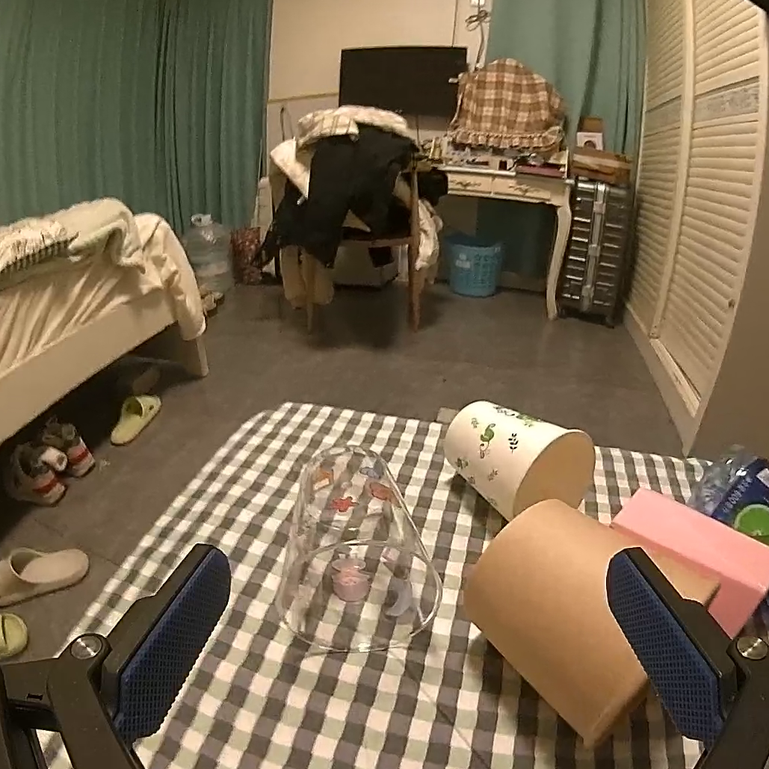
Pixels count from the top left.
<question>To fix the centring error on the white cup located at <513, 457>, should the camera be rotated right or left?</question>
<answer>right</answer>
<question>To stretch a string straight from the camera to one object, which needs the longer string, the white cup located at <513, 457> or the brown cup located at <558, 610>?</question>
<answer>the white cup</answer>
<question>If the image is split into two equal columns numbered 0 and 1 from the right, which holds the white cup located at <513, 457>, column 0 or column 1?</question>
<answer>column 0</answer>
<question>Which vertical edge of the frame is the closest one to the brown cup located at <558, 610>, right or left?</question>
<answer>right</answer>
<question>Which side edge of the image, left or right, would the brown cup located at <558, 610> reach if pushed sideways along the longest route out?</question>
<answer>left</answer>
